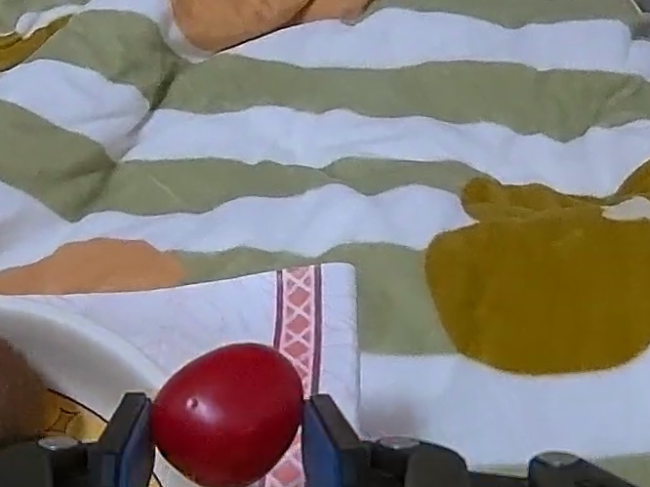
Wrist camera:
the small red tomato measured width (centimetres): 3.1
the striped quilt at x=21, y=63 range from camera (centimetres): 63.4
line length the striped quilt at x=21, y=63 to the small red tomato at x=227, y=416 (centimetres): 56.6
